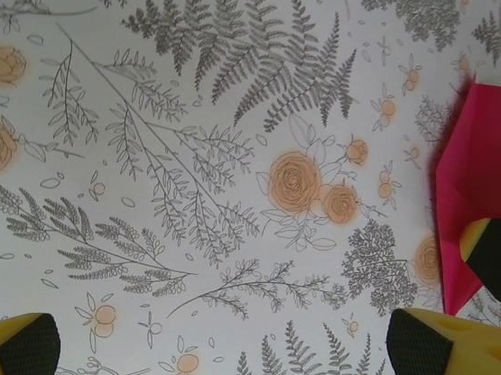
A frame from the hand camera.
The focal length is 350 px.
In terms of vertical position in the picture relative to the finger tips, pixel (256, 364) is further down.
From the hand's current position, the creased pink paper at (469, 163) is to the right.
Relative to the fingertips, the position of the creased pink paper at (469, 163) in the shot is higher.
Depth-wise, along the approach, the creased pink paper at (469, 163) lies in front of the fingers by 20.9 cm.
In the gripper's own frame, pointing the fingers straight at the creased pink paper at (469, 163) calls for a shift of 21.3 cm right and 3.0 cm down.
